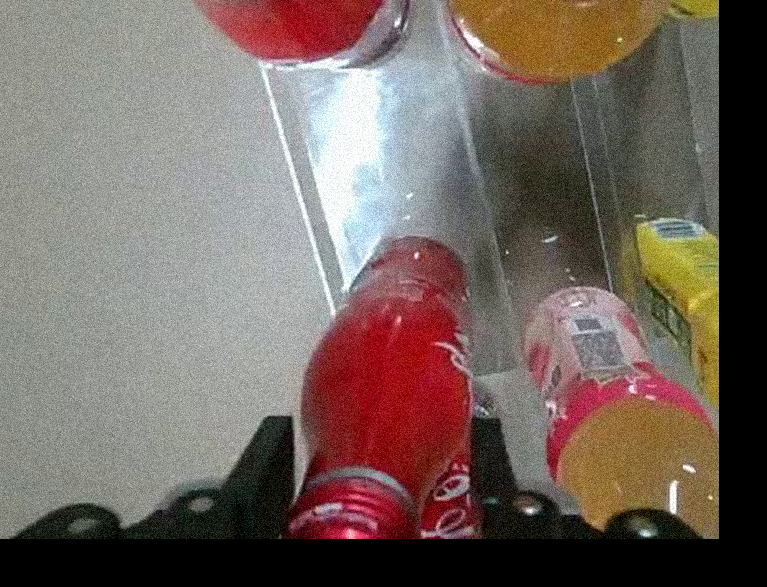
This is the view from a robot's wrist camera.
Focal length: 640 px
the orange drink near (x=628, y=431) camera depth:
220 mm.
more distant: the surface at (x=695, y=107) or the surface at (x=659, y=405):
The surface at (x=695, y=107).
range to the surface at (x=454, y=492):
215 mm.
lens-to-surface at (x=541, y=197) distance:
421 mm.
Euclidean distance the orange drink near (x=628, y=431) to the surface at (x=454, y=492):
66 mm.
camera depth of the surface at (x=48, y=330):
507 mm.
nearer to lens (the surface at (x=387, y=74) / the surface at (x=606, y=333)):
The surface at (x=606, y=333).
